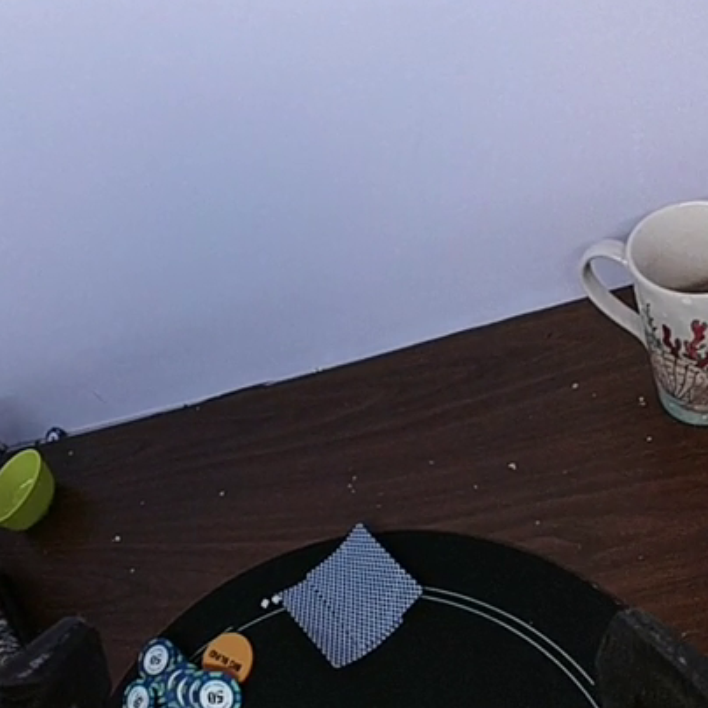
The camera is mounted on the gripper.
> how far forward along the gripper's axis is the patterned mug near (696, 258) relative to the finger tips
About 28.1 cm.
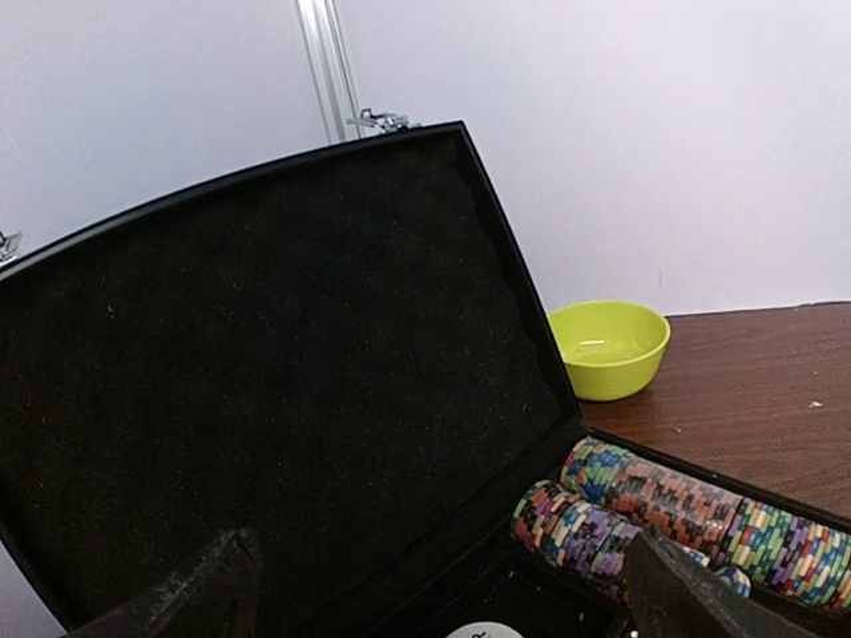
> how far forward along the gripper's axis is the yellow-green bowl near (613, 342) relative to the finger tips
About 28.5 cm.
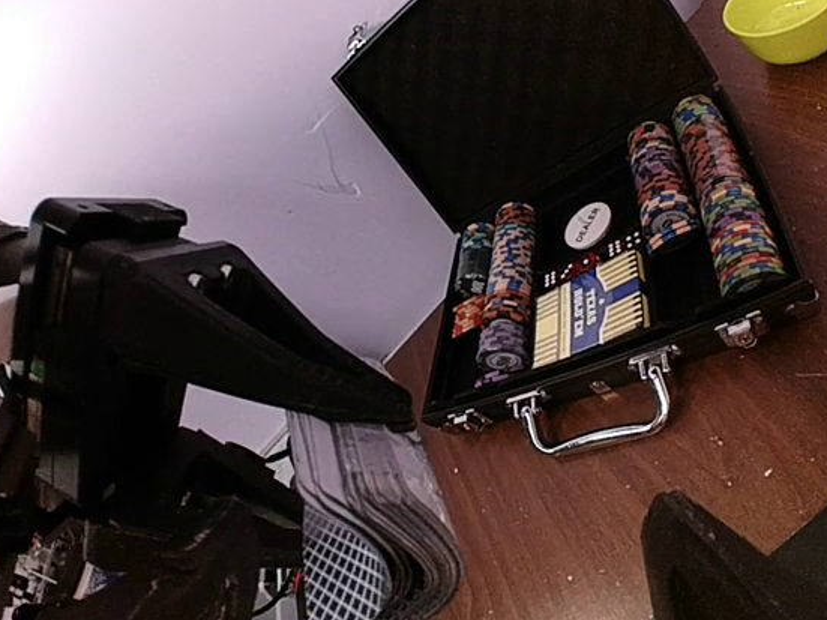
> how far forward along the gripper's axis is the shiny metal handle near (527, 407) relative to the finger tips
About 19.6 cm.
